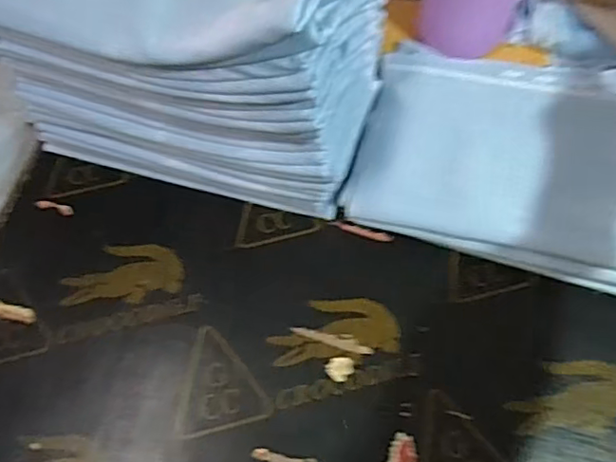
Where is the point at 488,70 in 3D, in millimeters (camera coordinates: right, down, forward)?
(179, -162, 560)

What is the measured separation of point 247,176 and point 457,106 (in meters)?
0.219

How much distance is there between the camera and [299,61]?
33.0 cm

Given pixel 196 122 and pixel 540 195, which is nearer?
pixel 196 122

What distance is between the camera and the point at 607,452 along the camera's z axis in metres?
0.468

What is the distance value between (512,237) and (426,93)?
0.521 feet

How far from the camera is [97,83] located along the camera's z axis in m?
0.414

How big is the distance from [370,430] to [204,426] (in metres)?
0.133

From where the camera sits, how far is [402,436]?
470 millimetres

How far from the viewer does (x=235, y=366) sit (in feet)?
1.583

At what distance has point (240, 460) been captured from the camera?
45.6 cm

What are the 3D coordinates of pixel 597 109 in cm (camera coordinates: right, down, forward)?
(26.9, -11.6, 53.3)

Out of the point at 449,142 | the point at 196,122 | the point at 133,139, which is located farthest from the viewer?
the point at 449,142

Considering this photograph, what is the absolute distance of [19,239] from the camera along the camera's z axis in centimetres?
52.0

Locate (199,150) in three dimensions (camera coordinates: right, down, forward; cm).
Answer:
(-9.3, -7.0, 46.6)

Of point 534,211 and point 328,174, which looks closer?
point 328,174

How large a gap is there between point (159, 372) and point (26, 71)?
0.907 feet

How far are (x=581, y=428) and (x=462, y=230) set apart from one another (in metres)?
0.178

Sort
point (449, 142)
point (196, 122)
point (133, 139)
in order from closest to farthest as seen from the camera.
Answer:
point (196, 122)
point (133, 139)
point (449, 142)

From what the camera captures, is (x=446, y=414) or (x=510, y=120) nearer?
(x=446, y=414)

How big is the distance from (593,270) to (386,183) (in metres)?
0.185

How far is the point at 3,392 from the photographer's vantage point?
1.531ft

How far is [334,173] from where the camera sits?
1.453 feet
